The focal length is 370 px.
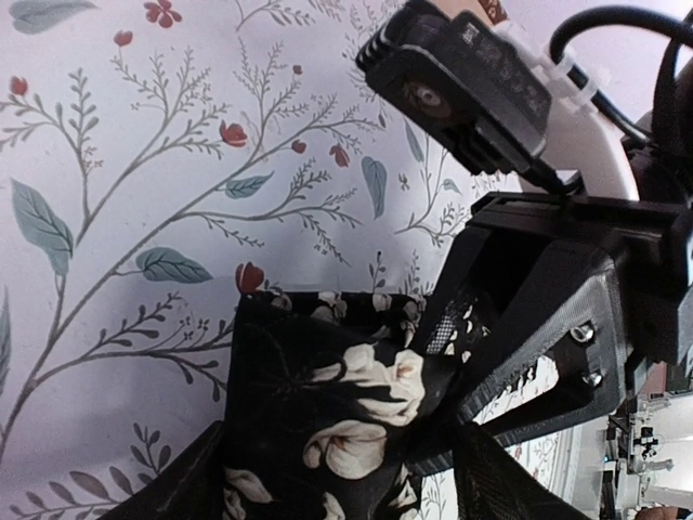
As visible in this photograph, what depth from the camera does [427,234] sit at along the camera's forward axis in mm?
205

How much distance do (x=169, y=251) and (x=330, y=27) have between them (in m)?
0.166

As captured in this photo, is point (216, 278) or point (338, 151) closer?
point (216, 278)

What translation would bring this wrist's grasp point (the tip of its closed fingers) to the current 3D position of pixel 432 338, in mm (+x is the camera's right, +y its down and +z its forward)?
(29, -24, 24)

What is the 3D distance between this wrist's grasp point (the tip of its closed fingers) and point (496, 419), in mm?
52

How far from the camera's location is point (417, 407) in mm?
87

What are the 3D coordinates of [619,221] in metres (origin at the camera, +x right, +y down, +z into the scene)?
(0.086, -0.010, 0.092)

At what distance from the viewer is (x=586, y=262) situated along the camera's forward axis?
0.084 metres

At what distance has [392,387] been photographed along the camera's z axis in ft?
0.270

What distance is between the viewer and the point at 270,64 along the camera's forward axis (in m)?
0.147

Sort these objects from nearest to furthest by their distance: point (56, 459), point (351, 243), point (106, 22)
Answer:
point (56, 459), point (106, 22), point (351, 243)

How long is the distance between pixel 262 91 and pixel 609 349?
0.159 metres

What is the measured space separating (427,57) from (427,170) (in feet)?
0.502

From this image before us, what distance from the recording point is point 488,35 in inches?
2.99

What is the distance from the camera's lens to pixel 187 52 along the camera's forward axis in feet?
0.383

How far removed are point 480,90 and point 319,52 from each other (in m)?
0.127

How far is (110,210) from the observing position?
3.47 inches

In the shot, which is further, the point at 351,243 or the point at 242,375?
the point at 351,243

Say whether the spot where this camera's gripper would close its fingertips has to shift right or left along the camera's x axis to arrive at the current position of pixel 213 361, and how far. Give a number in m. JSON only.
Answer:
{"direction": "left", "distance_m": 0.038}

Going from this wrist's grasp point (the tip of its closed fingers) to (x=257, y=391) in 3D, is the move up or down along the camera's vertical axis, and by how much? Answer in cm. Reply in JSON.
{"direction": "up", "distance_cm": 2.0}

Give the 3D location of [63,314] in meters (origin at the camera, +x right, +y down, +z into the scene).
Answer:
(-0.070, 0.015, 0.073)

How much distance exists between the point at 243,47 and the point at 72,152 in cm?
8.8

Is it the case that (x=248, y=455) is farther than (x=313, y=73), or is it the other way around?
(x=313, y=73)

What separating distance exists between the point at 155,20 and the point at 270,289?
0.366 feet

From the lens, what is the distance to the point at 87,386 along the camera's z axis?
73mm

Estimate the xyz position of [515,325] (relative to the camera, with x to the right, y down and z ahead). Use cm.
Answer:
(4.7, 1.9, 9.3)

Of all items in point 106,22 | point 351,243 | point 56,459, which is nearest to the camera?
point 56,459
